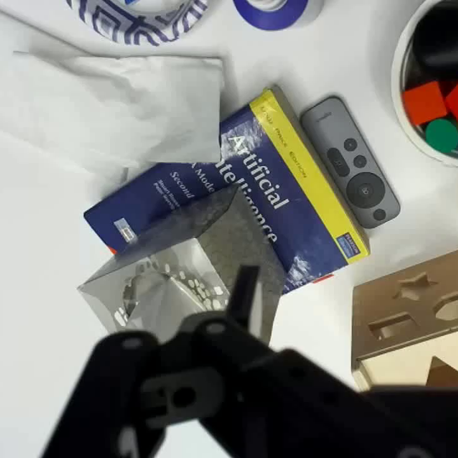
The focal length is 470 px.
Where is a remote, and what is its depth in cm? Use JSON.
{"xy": [351, 162], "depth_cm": 46.7}
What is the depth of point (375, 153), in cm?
46.6
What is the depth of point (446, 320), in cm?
40.3
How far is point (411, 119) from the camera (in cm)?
39.5
